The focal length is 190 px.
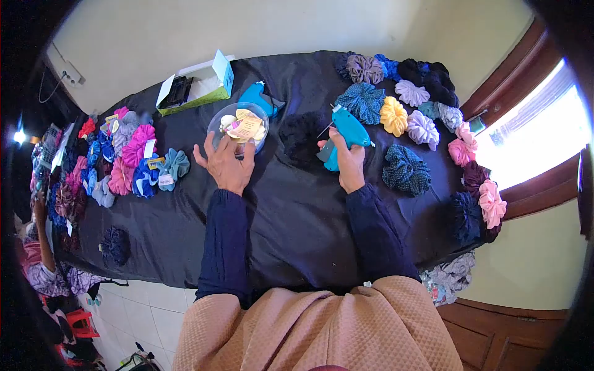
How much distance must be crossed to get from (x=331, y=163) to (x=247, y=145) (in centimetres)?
18.1

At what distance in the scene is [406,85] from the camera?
489mm

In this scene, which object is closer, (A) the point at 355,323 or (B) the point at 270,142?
(A) the point at 355,323

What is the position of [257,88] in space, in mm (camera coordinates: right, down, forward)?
(-126, -293, 472)

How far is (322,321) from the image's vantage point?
237 millimetres

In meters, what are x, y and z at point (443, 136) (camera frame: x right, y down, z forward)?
(0.468, -0.181, 0.480)

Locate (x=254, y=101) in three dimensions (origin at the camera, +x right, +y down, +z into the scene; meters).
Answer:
(-0.125, -0.238, 0.451)

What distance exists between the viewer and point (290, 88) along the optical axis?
488mm

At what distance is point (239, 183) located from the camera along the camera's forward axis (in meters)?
0.368

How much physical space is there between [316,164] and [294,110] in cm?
16.3

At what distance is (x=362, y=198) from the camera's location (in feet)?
1.168

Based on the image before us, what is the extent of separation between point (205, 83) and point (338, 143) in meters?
0.469

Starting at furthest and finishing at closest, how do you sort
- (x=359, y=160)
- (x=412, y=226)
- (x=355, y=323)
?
(x=412, y=226) → (x=359, y=160) → (x=355, y=323)

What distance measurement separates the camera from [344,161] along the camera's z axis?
0.360 meters

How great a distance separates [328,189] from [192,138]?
1.331ft

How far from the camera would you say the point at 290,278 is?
37.6cm

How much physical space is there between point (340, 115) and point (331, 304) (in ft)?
1.198

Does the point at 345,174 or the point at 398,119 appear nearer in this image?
the point at 345,174

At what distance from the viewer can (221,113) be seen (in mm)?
400

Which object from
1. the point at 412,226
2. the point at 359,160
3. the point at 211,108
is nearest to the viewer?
the point at 359,160

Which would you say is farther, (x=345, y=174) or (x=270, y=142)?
(x=270, y=142)

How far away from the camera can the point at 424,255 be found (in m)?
0.397

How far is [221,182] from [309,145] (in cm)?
20.8
